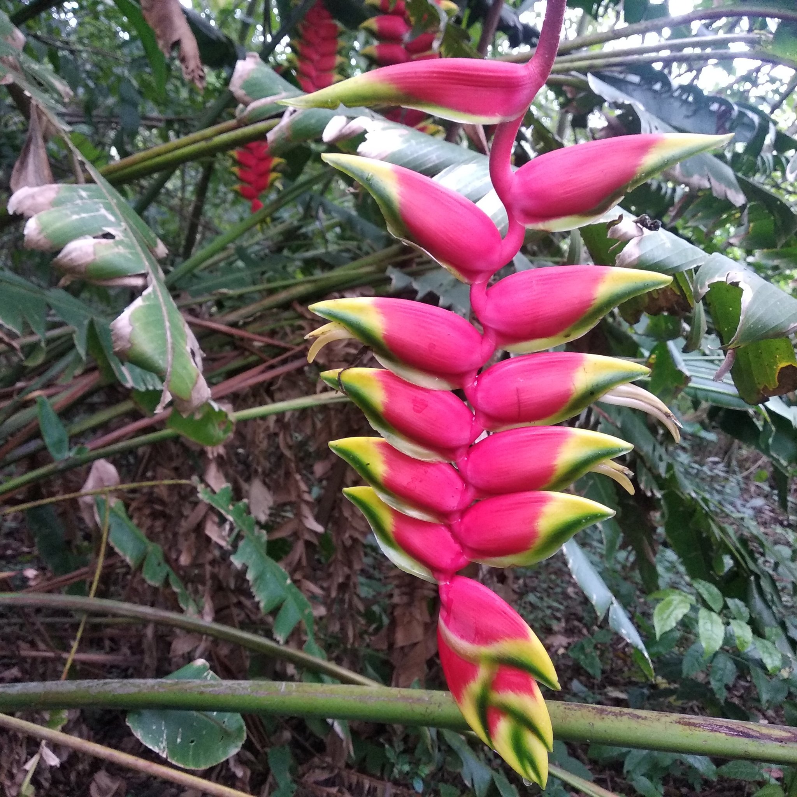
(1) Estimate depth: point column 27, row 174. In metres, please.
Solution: 1.048m
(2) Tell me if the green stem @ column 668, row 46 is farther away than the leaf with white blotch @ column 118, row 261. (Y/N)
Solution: Y
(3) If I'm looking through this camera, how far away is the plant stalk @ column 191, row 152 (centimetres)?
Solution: 127.2cm
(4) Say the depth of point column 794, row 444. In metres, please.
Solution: 1.476m
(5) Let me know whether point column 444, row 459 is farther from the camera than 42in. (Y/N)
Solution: N
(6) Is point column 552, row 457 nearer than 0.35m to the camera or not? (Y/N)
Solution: N
